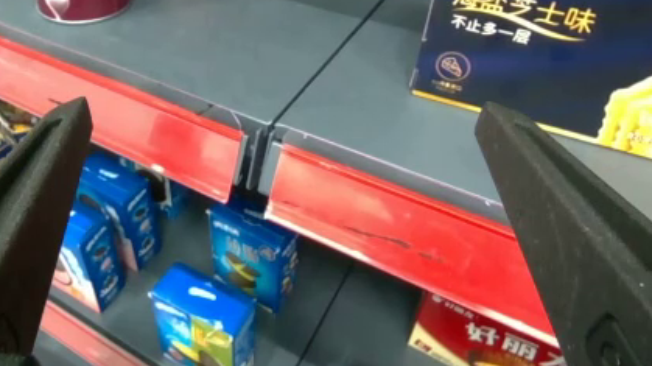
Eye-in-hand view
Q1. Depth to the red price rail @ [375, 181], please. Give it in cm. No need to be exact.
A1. 25 cm

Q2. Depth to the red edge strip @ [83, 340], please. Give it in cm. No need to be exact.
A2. 65 cm

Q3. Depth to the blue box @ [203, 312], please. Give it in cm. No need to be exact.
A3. 51 cm

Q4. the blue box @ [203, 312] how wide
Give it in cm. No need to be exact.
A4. 13 cm

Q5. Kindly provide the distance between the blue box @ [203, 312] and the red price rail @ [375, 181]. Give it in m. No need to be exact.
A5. 0.32 m

